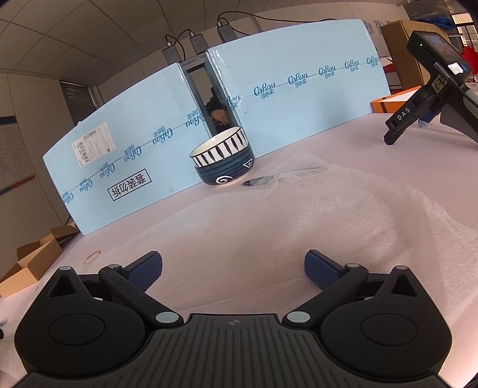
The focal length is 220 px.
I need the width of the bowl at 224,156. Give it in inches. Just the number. 4.3
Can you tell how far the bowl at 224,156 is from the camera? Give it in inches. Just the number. 14.9
